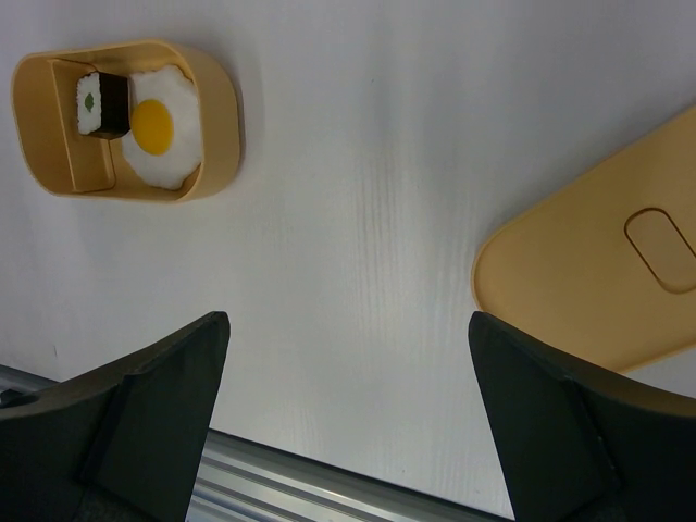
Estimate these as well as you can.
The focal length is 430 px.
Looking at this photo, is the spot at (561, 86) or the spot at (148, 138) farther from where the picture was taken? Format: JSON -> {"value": "spot at (148, 138)"}
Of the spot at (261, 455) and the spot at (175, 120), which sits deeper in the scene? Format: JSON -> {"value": "spot at (261, 455)"}
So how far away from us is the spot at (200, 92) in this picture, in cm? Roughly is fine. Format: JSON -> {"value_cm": 26}
